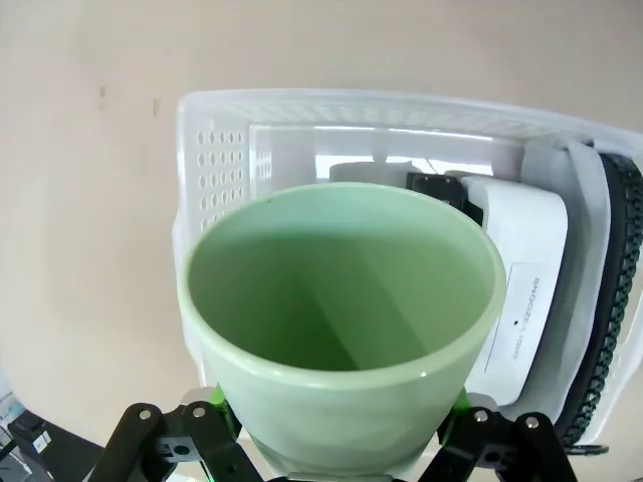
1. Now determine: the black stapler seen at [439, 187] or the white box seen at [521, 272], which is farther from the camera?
black stapler
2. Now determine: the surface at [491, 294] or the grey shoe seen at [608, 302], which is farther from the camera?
grey shoe seen at [608, 302]
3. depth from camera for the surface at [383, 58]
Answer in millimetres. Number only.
205
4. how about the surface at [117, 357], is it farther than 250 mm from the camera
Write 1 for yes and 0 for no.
1
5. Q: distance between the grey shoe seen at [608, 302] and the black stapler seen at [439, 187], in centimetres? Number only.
11.0
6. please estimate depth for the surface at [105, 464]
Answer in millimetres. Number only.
76
